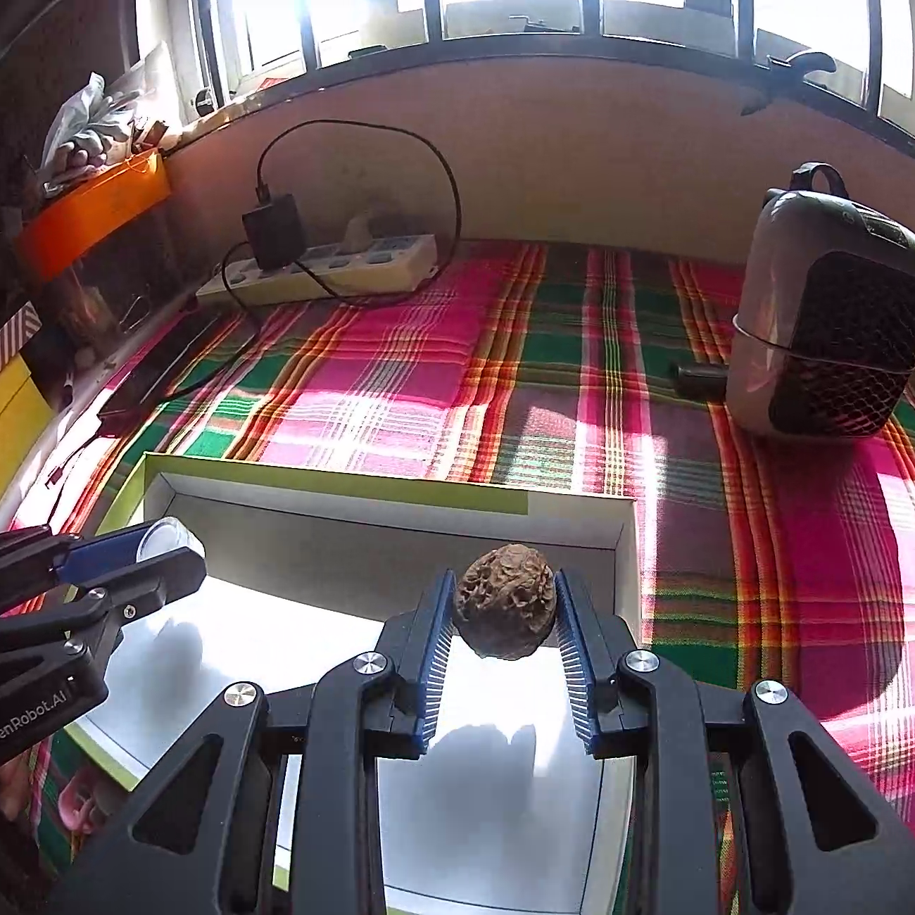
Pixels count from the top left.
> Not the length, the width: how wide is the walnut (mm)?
25 mm
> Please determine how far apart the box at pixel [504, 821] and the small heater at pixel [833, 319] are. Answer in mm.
232 mm
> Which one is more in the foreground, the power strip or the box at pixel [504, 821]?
the box
